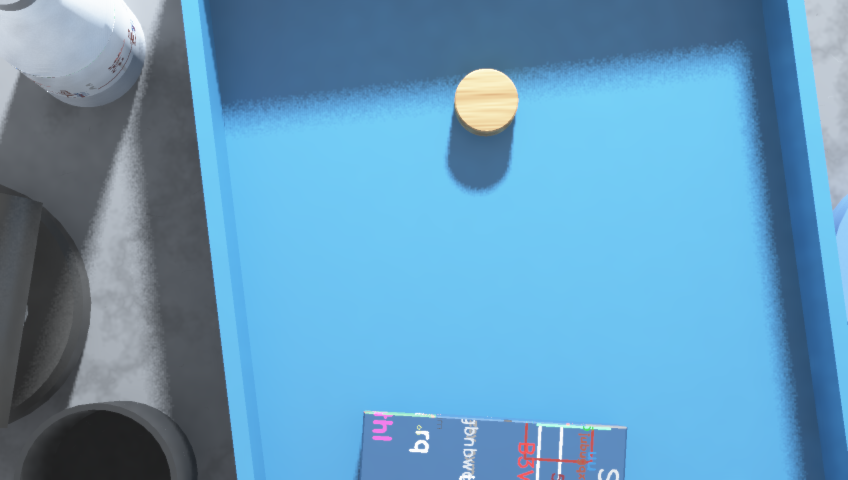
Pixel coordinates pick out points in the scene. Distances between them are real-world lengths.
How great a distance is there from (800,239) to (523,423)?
0.572ft

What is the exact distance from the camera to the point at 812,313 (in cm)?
110.8

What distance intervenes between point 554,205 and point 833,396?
0.173 metres

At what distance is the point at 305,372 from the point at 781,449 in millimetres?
247

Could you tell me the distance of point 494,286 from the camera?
1136 millimetres

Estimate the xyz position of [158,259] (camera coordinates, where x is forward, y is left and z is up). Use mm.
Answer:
(1140, 137, -10)

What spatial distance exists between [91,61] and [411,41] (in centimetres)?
18.9

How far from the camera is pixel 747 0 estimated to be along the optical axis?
1.145 meters

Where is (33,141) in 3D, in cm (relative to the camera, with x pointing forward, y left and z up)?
(114.3, 20.2, 5.1)

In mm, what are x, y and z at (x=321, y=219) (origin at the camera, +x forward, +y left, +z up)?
(1138, 53, 11)

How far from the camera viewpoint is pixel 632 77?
3.748 ft

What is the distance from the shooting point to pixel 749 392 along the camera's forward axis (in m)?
1.133

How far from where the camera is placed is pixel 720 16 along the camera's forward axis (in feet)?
3.754

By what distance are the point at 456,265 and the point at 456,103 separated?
3.30 inches

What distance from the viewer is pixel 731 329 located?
3.723ft

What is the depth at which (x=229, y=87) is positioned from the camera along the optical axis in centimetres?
114.2

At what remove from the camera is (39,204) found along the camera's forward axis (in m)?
1.033

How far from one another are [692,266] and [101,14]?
33.5 cm
